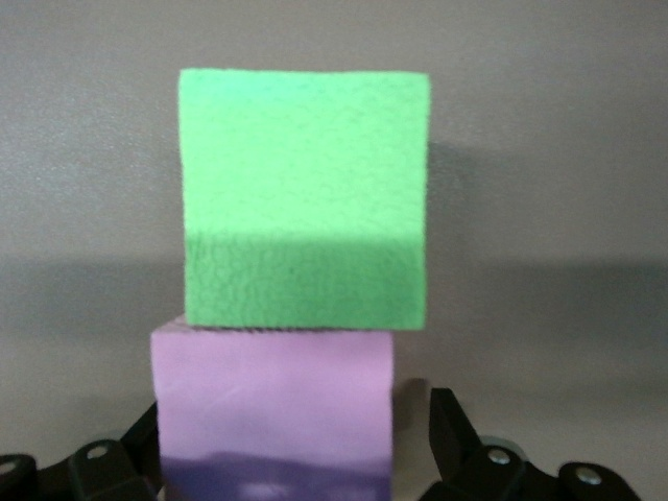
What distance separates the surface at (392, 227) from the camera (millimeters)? 88 millimeters
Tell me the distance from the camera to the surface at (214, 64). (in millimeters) 148 millimeters
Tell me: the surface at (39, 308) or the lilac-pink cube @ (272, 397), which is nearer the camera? the lilac-pink cube @ (272, 397)
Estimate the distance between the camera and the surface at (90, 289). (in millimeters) 155 millimeters
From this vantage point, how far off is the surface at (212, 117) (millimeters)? 85 millimeters
